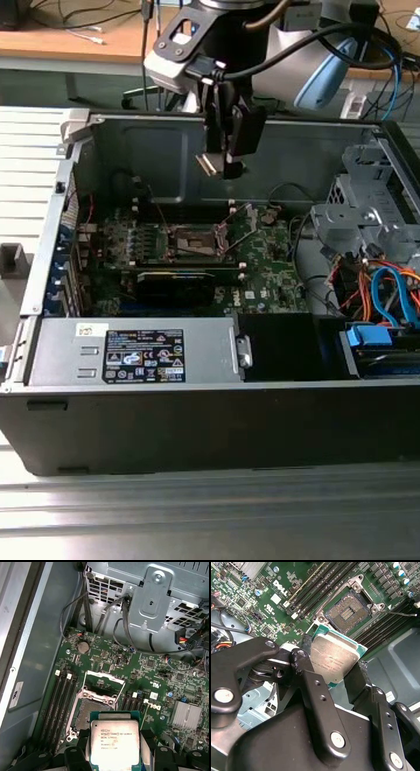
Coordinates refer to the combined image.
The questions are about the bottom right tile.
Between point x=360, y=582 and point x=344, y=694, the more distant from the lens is point x=344, y=694.
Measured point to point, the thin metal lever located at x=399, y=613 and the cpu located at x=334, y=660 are 18.7cm apart.
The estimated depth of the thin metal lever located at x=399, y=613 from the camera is 26.8cm.
